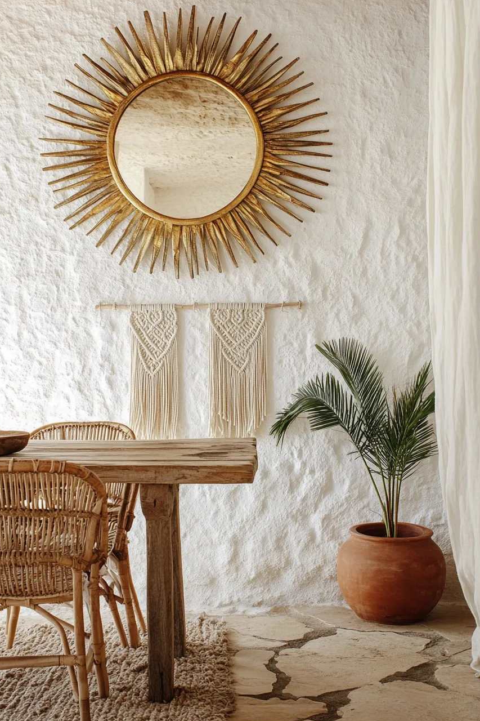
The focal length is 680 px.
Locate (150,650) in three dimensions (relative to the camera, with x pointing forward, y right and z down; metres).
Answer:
(1.97, -0.26, 0.83)

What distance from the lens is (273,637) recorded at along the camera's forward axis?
2577 mm

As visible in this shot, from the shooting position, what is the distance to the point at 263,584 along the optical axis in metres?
2.96

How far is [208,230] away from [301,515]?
132 cm

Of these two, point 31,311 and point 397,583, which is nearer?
point 397,583

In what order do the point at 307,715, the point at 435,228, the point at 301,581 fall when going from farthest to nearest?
the point at 301,581 > the point at 435,228 > the point at 307,715

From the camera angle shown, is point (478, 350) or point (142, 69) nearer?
point (478, 350)

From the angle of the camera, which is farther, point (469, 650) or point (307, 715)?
point (469, 650)

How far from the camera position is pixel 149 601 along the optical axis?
1975mm

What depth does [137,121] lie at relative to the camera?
303 cm

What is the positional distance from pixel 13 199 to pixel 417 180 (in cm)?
181

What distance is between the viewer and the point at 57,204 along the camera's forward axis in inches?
121

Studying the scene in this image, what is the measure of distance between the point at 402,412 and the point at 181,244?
1.21 metres

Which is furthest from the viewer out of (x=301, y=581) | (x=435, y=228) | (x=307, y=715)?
(x=301, y=581)

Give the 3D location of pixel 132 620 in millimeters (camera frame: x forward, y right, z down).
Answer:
(2360, -369, 893)

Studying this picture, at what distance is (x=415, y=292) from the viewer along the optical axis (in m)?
3.01

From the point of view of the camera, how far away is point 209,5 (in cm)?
302

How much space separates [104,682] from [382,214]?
2137mm

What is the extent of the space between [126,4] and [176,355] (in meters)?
1.57

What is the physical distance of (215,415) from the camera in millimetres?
2992

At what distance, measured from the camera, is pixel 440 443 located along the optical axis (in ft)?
7.66

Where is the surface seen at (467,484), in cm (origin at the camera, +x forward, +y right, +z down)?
(217, 72, 39)

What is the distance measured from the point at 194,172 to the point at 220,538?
63.2 inches
